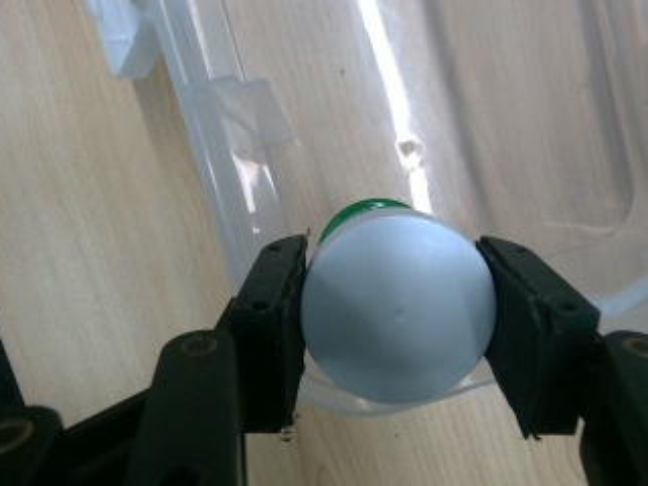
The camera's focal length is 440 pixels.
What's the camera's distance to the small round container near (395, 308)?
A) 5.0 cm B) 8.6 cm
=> B) 8.6 cm
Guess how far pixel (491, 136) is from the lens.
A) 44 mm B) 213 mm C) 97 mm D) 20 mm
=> B) 213 mm
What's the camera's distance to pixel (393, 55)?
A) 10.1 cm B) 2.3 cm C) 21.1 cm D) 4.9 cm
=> C) 21.1 cm
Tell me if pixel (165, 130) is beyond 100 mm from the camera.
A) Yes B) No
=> A) Yes
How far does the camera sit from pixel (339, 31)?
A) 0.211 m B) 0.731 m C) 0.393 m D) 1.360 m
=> A) 0.211 m
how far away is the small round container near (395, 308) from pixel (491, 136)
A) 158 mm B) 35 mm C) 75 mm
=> A) 158 mm
